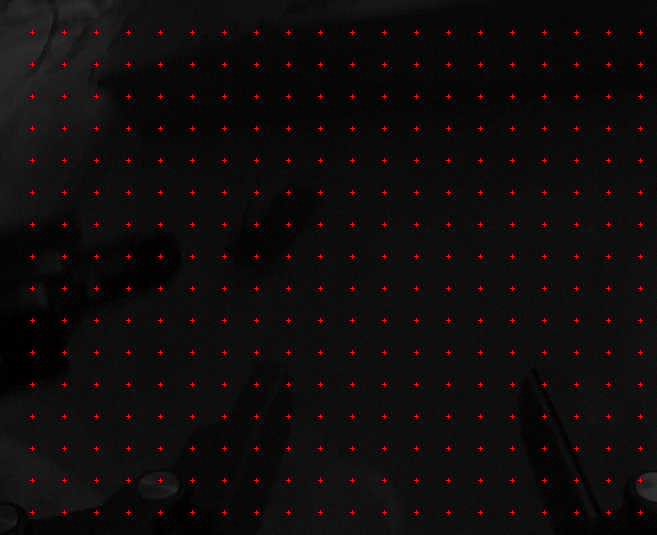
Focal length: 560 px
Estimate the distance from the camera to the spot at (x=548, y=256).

6.5 in

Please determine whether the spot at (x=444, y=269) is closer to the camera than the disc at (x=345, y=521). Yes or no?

no

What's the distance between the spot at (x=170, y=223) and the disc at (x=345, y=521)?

6.1 in

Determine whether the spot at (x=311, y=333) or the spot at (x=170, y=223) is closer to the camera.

the spot at (x=311, y=333)

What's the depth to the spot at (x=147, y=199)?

10.2 in

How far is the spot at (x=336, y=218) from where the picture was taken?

8.1 in

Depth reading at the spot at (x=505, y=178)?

7.3 in

